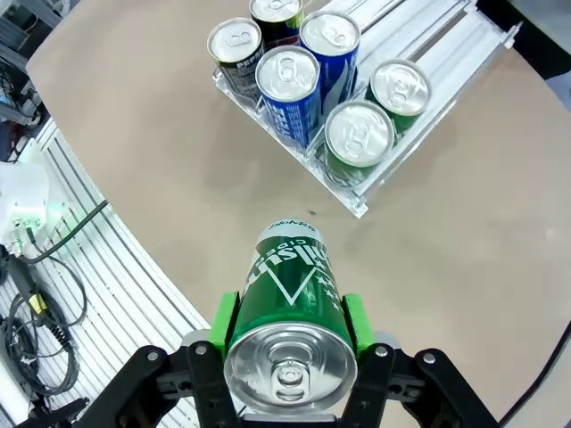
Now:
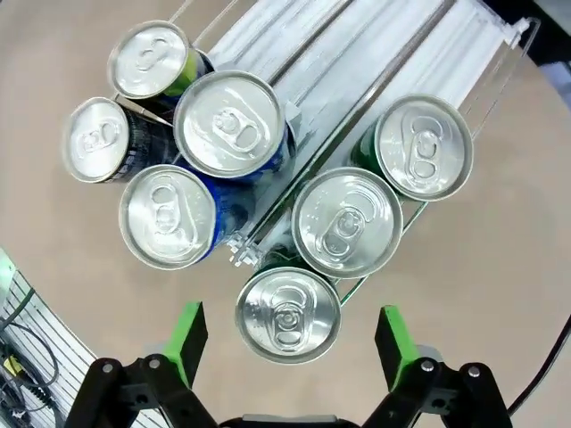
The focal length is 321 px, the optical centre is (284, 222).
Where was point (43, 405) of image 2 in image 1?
[57, 350]
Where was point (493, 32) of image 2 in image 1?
[493, 36]
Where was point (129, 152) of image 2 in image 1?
[259, 49]
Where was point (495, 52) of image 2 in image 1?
[494, 49]
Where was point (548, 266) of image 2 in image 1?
[547, 213]
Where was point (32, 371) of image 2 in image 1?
[57, 311]
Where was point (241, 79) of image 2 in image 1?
[340, 17]
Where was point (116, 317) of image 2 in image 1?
[183, 219]
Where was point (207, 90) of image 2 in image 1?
[317, 17]
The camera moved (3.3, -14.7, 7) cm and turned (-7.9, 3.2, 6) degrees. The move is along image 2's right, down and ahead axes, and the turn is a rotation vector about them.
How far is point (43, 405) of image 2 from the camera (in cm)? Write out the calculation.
Same point in image 1: (57, 350)
Lens distortion: too large to triangulate
Depth by eye ≈ 48.1 cm
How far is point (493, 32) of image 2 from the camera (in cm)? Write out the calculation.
Same point in image 1: (493, 36)
Lens distortion: too large to triangulate
Depth by eye ≈ 24.8 cm
